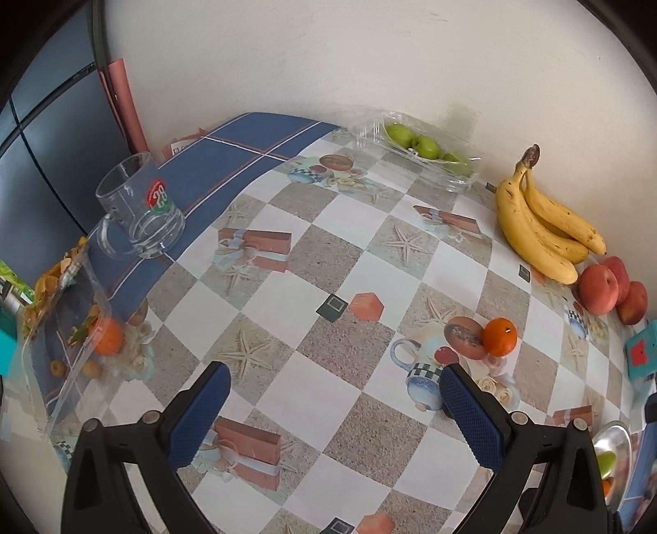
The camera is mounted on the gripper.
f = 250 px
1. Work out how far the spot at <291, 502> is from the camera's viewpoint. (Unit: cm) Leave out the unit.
14.3
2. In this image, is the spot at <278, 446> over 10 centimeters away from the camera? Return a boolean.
True
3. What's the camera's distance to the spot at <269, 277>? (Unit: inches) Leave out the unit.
9.5
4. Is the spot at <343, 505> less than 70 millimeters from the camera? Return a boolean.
False
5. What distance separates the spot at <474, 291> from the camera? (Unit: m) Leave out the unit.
0.235
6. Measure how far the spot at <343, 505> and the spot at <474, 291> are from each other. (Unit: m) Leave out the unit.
0.236
